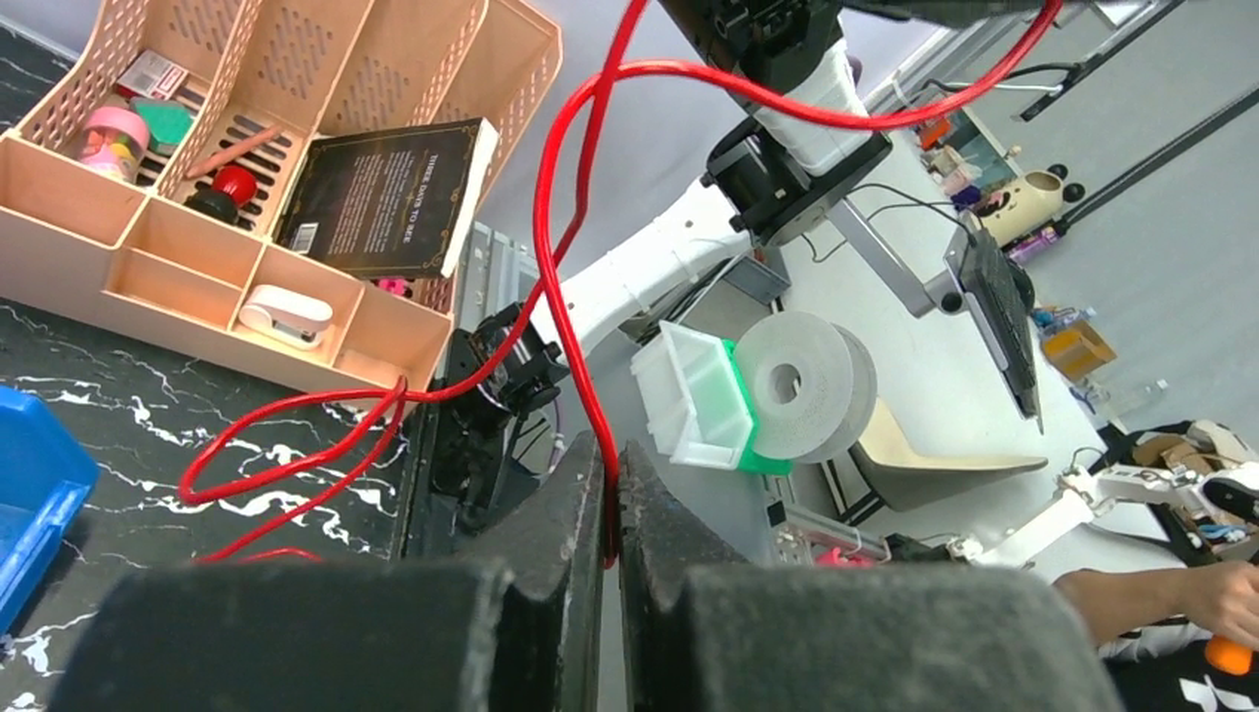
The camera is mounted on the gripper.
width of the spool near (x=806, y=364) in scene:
16.2 cm
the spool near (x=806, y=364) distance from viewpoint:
84.0 cm
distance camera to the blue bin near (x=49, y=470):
36.0 cm
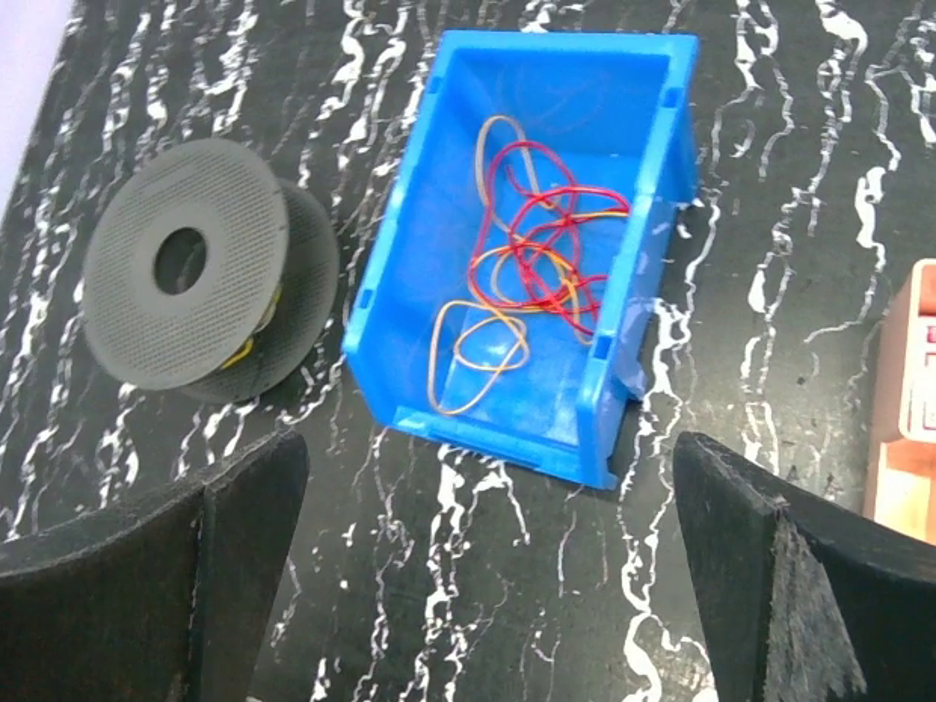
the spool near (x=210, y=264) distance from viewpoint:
47.9 cm
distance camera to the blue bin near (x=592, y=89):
38.7 cm
